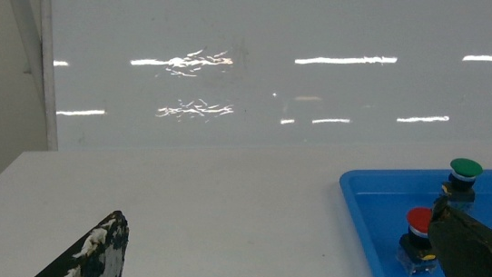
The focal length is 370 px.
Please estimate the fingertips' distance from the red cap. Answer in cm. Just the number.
34.9
